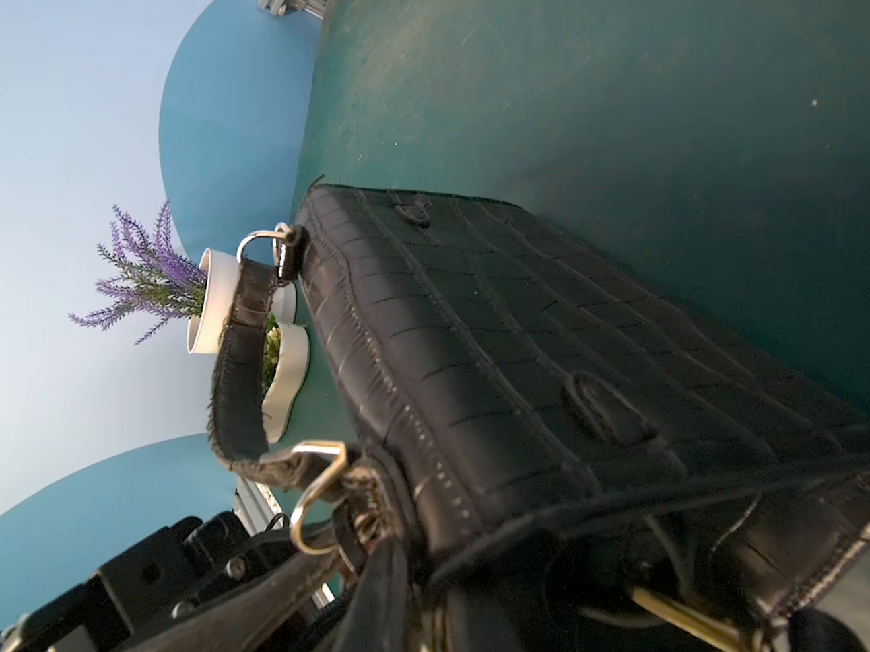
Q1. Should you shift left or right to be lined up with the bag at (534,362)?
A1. right

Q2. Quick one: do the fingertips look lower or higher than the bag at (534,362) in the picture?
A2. lower

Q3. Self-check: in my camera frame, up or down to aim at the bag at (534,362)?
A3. up

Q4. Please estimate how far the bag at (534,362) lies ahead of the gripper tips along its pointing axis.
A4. 4.4 cm

